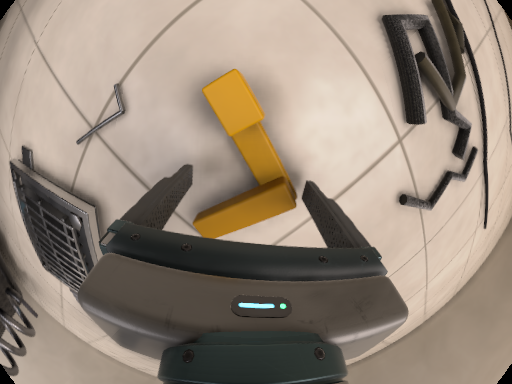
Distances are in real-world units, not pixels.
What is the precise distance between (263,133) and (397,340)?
1.790 meters

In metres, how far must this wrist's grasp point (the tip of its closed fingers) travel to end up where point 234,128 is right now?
0.074

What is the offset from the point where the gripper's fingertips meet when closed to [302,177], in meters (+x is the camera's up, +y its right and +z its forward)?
(0.007, 0.067, 0.024)

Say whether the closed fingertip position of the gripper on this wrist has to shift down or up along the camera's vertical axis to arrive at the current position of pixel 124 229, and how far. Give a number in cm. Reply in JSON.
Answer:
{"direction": "down", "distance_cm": 2.8}

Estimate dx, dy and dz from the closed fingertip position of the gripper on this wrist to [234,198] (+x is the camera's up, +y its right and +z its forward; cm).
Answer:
(-1.9, -1.8, 1.3)

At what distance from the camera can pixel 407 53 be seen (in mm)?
135

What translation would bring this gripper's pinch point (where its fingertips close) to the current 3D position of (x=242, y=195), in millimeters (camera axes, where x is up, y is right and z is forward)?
(-15, -8, 9)

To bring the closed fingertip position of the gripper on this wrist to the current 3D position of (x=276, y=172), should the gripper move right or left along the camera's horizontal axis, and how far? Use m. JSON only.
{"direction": "right", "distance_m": 0.031}

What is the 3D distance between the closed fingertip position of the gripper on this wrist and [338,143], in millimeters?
123

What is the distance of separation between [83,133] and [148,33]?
174 mm

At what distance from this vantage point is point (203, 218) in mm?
220

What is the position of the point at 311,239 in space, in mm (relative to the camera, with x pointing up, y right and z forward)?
(-74, 87, 275)

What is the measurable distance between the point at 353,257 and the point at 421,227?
0.384 m

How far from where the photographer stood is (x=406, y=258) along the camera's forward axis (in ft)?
1.072

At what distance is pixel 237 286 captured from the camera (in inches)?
2.20

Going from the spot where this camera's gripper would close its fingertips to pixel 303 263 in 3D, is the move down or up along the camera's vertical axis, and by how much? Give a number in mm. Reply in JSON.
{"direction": "down", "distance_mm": 41}

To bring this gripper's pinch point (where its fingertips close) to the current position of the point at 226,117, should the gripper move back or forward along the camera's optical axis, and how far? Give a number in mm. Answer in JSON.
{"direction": "back", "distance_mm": 65}

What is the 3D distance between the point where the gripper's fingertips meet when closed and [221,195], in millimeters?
50

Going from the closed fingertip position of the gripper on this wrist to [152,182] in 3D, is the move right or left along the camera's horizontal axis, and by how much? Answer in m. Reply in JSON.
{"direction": "left", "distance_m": 0.133}

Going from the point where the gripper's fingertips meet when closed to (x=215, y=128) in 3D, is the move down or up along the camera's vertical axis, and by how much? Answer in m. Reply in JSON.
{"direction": "up", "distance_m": 0.062}
